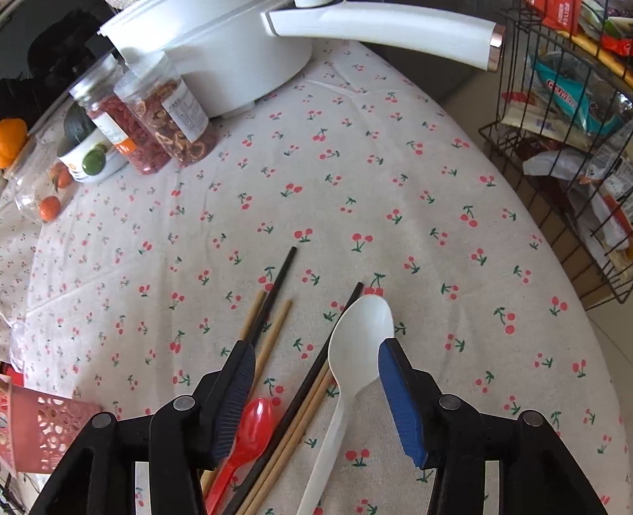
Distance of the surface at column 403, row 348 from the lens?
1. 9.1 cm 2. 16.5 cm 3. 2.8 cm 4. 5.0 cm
2
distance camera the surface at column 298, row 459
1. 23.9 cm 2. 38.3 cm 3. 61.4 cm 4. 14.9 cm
4
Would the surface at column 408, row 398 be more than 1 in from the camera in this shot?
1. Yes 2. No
1
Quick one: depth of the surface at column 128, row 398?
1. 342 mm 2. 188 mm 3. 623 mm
2
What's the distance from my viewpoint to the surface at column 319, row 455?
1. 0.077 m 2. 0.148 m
2
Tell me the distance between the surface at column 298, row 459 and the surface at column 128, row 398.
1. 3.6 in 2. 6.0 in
2
